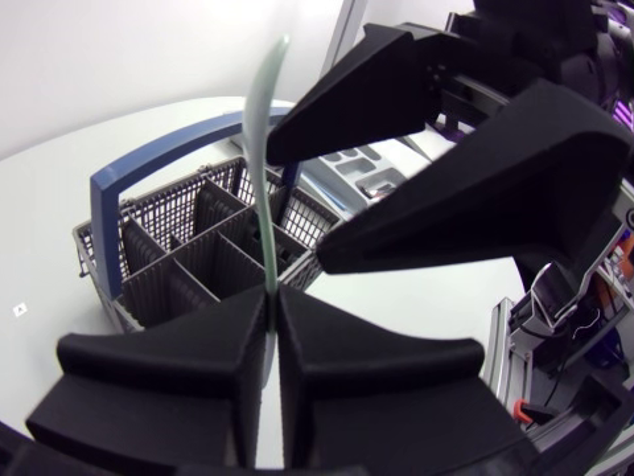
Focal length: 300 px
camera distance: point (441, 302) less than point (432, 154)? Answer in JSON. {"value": true}
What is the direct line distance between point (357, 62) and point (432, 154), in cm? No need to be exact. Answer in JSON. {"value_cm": 101}
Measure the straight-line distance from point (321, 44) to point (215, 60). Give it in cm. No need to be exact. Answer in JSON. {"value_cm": 61}
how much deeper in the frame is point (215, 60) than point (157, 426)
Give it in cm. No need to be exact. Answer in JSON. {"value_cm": 69}
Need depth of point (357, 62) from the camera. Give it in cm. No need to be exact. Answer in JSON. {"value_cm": 10}
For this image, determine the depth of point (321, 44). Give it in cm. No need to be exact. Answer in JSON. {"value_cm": 111}
